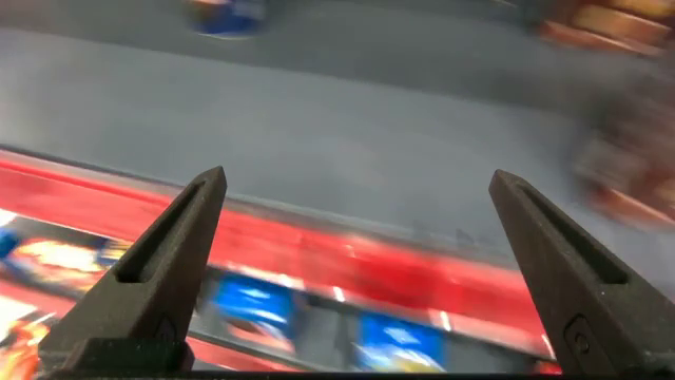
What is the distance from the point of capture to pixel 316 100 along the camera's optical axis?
0.356 m

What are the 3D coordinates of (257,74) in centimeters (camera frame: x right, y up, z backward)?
(-8.3, 12.1, -36.3)

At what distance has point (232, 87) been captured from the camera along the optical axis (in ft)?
1.213

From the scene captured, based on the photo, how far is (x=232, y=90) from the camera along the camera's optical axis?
14.51 inches

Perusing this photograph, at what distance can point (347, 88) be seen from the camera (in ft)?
1.130

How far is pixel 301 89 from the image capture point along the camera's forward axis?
1.167 ft

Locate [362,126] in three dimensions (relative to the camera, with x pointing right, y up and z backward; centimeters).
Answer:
(2.5, 6.1, -33.4)

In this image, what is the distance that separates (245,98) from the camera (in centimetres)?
36.4

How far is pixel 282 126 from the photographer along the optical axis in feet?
1.097

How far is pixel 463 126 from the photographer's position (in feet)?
1.016

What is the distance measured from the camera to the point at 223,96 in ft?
1.176

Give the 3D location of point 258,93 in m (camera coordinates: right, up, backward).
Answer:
(-0.083, 0.103, -0.370)
